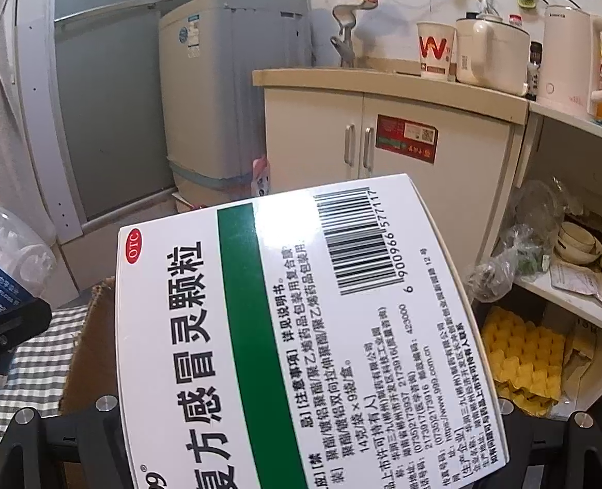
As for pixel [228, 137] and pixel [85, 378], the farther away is pixel [228, 137].
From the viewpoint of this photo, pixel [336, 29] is 1030 mm away.
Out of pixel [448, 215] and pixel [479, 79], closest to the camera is pixel [479, 79].
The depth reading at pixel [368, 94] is 648 mm.
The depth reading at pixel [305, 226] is 73 mm.
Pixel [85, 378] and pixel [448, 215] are 677 mm apart.
